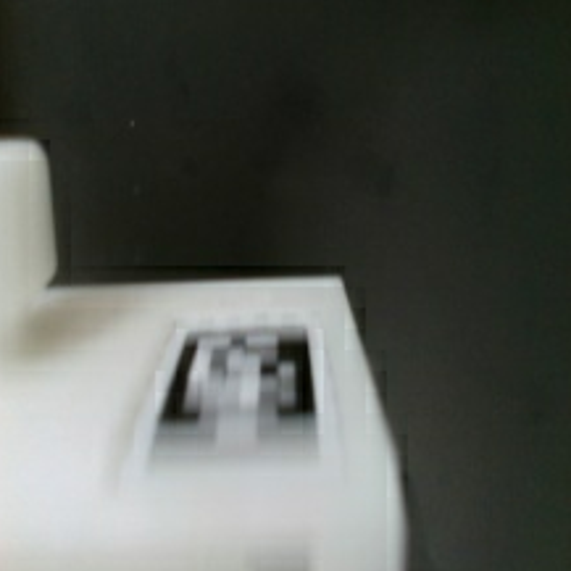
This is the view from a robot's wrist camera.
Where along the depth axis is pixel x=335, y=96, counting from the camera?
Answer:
That's 12.3 centimeters.
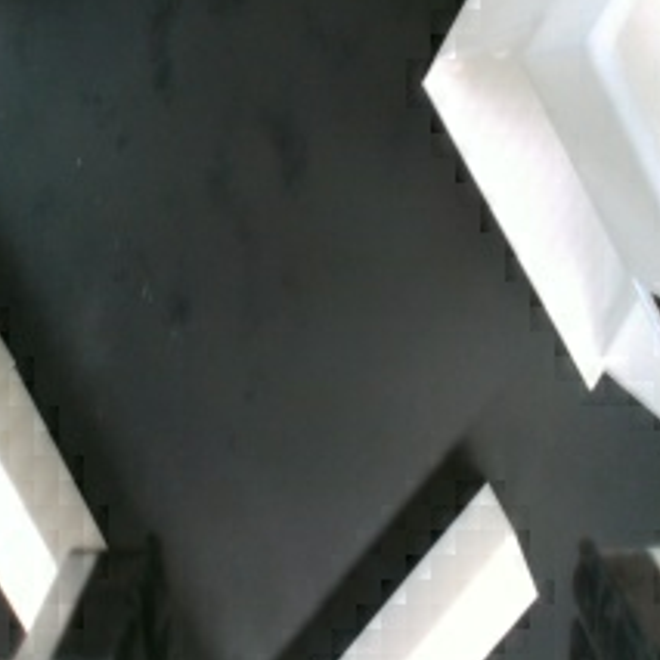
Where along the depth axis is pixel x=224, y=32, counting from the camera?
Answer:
That's 20.1 centimeters.
